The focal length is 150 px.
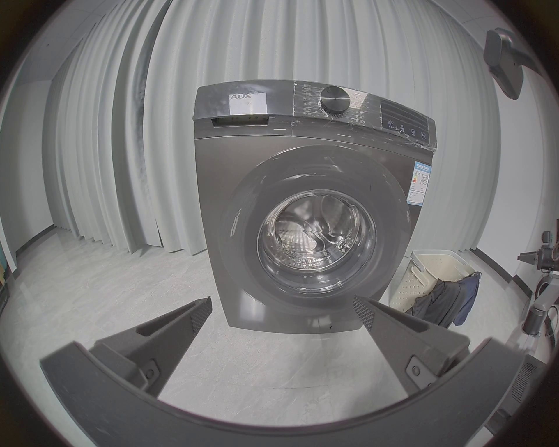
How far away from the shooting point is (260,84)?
0.233 m

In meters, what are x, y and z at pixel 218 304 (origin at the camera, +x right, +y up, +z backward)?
(-0.307, -0.409, -0.681)

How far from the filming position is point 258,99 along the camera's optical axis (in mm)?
242

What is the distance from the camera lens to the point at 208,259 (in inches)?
39.65

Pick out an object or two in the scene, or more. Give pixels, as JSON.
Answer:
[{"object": "machine", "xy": [309, 204]}]

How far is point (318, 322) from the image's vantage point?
1.665 ft

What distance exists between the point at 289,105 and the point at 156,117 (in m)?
0.980

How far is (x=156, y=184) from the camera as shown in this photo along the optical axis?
0.811m

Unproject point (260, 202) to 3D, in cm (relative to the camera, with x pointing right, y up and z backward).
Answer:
(-3.9, 4.4, -31.2)

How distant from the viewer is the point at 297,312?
43.2 centimetres

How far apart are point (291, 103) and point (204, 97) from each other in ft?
0.604

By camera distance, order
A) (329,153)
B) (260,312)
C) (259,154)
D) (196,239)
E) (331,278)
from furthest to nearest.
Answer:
(196,239) → (260,312) → (331,278) → (259,154) → (329,153)

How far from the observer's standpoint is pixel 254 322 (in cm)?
52.7

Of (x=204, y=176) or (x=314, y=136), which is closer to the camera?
(x=314, y=136)

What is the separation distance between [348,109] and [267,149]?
0.185 metres

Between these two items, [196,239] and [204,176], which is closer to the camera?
[204,176]

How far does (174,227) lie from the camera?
3.208ft

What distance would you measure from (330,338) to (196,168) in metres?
0.782
